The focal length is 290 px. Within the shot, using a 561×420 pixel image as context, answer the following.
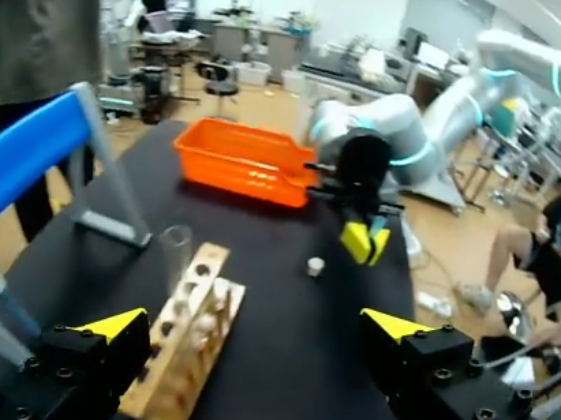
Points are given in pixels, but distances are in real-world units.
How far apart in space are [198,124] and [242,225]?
0.272 metres

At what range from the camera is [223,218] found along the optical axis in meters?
0.535

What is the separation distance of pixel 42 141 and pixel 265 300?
0.372m

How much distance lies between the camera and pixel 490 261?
4.470ft

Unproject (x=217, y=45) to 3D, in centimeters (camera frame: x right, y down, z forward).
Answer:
(-81.3, -226.1, 345.2)

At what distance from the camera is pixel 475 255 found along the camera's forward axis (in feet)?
5.936

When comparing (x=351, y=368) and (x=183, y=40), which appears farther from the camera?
(x=183, y=40)

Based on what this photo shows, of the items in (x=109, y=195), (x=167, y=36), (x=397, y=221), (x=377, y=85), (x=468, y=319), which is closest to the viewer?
(x=109, y=195)

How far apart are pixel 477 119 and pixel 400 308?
40.3cm

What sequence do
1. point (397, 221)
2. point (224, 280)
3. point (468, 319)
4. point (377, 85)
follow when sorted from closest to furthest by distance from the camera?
point (224, 280) < point (397, 221) < point (468, 319) < point (377, 85)

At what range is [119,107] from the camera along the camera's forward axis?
227.6 cm

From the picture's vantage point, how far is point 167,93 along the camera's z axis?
105.24 inches

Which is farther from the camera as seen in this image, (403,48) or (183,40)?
(403,48)

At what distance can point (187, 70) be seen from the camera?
371.9 centimetres

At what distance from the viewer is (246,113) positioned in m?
2.749

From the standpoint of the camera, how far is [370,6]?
12.704 ft

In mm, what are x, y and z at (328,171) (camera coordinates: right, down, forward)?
(69, -55, 409)

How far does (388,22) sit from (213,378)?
17.866 ft

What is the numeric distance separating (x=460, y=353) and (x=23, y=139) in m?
0.373

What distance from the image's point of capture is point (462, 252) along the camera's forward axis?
1.794 meters

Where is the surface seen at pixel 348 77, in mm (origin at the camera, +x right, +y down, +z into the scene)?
(448, -838, 1673)

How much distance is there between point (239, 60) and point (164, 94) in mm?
1435

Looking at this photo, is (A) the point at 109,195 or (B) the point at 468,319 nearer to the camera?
(A) the point at 109,195
